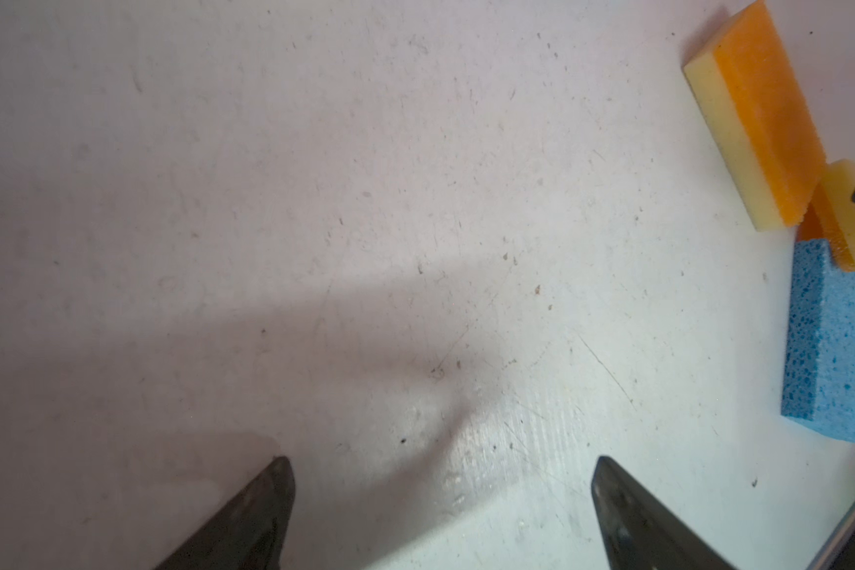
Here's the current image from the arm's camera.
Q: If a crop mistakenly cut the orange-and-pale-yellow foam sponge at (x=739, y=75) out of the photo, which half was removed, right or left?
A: right
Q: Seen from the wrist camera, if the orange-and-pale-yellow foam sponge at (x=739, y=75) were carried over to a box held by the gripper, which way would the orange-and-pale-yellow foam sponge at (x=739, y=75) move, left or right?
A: left
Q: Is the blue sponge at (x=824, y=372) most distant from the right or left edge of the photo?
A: left
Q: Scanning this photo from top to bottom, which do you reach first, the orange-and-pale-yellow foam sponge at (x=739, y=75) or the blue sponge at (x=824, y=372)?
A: the orange-and-pale-yellow foam sponge
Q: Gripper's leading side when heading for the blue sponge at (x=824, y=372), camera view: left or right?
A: right
